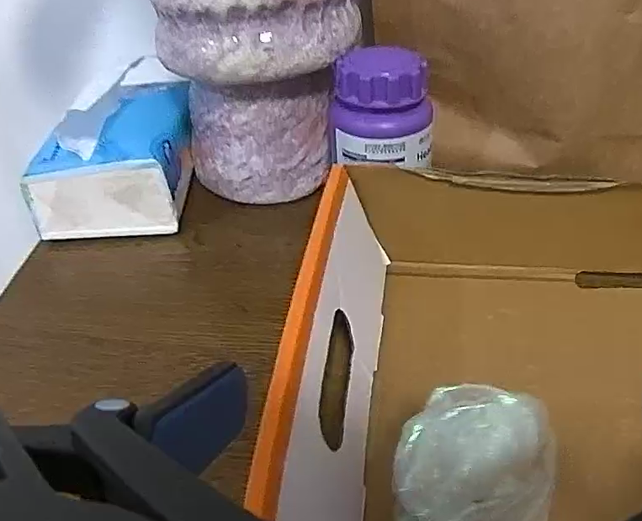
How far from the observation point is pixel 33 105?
1.763 ft

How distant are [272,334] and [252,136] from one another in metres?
0.130

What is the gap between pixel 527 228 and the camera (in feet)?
1.043

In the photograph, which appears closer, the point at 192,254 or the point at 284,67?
the point at 284,67

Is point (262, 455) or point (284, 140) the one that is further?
point (284, 140)

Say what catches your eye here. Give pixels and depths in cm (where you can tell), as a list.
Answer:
- purple bottle (381, 109): 34.1 cm
- tissue pack (108, 164): 36.4 cm
- translucent pale green cup (474, 462)
- open cardboard box (621, 315): 30.7 cm

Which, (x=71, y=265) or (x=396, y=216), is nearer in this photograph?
(x=396, y=216)

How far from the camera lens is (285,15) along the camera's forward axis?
0.327 meters

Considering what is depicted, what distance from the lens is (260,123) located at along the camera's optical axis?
14.86 inches

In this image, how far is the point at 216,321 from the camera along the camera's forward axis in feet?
1.091

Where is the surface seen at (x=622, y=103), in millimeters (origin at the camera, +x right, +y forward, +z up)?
(187, 351, 98)

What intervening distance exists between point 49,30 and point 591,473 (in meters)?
0.520

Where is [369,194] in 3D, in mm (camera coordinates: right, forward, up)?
(25, 320, 34)

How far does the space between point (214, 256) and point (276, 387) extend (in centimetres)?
18.6

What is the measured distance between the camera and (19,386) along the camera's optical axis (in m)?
0.303

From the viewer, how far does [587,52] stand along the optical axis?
33.5 cm

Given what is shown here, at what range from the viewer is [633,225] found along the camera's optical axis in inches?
11.97

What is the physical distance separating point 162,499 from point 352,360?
19.6 centimetres
